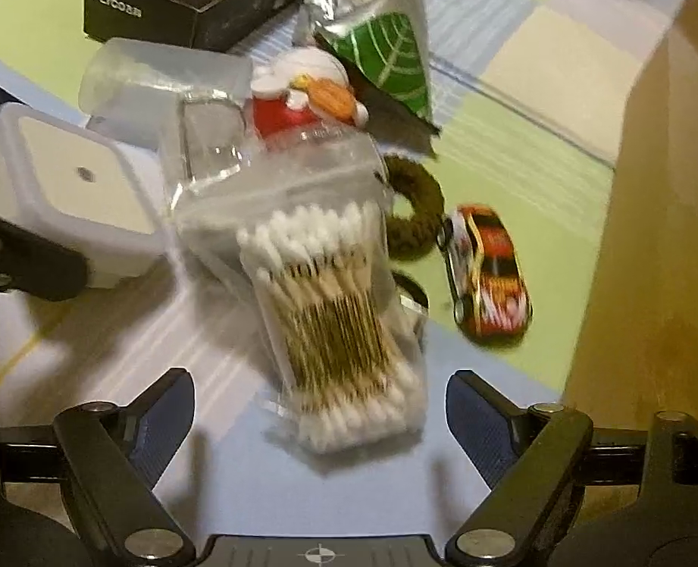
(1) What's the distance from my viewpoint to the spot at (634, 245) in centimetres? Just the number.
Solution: 21.8
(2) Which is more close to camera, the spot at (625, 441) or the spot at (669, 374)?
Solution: spot at (625, 441)
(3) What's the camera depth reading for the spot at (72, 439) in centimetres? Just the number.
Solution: 8.0
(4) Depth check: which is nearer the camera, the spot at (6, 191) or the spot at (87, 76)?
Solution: spot at (6, 191)
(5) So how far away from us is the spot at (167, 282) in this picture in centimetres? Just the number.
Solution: 20.8
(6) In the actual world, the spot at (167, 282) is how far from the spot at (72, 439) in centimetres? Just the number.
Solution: 13.3
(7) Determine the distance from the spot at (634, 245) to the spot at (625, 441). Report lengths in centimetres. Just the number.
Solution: 15.5
